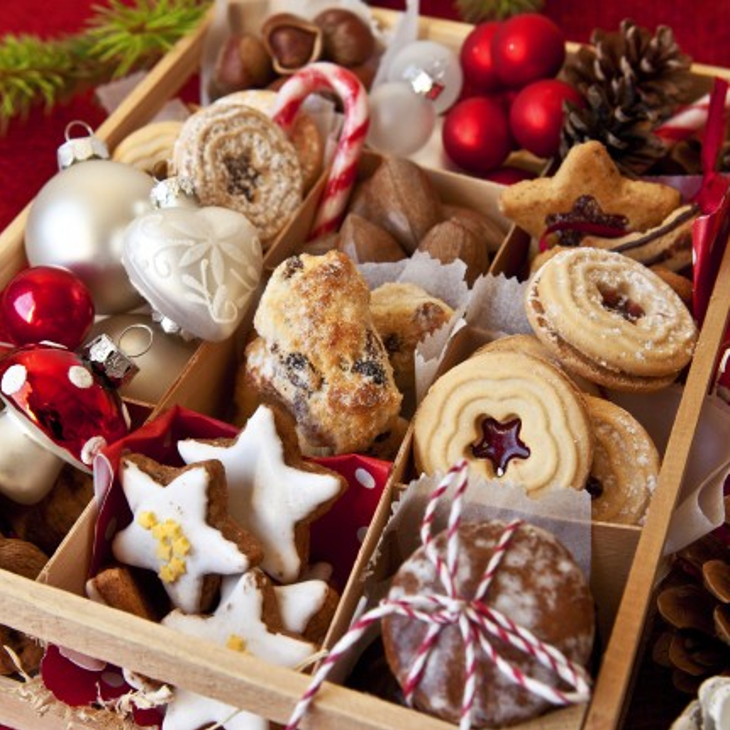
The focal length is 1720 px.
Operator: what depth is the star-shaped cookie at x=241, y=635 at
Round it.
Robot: Somewhere near 51 centimeters.
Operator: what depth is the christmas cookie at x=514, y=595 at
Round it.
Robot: Somewhere near 47 centimeters.
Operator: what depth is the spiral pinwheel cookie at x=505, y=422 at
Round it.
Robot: Somewhere near 55 centimeters.
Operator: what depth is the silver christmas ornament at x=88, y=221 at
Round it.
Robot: Somewhere near 60 centimeters.
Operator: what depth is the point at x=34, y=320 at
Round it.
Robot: Somewhere near 57 centimeters.
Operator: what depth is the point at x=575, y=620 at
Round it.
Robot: Somewhere near 47 centimeters.
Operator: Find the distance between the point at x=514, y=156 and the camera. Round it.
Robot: Somewhere near 74 centimeters.
